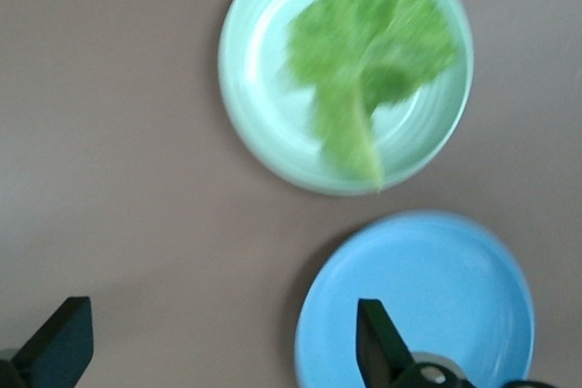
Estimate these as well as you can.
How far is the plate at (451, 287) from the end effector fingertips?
27.2 centimeters
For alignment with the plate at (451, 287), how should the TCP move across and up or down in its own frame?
17.4 centimeters to the right; 6.5 centimeters down
